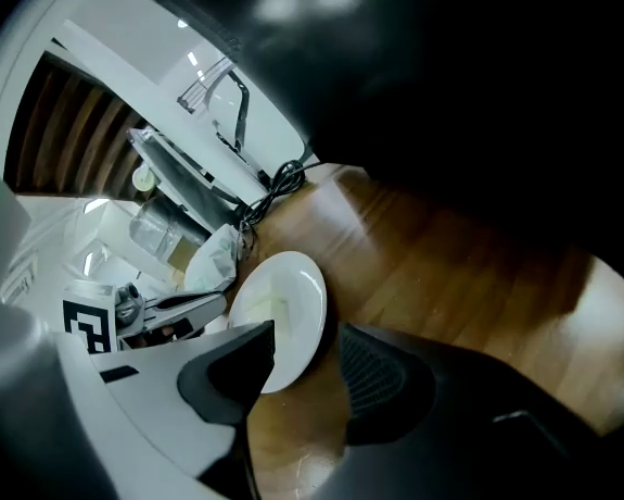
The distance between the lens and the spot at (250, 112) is 0.917 metres.
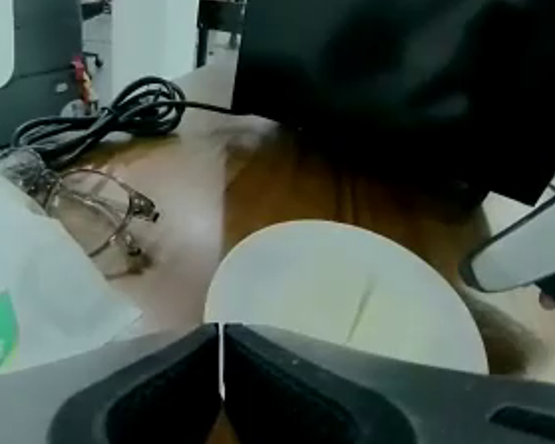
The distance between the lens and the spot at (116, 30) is 0.947 metres.
